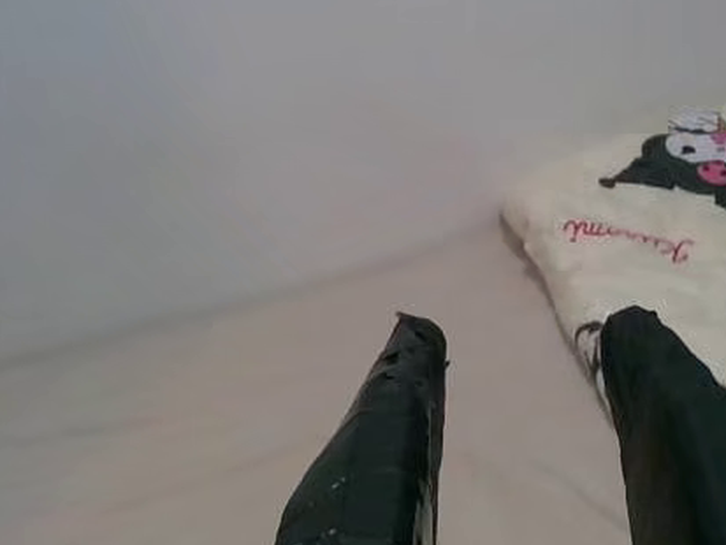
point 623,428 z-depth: 3.5 inches
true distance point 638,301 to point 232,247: 19.8 inches
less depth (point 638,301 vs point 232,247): point 638,301
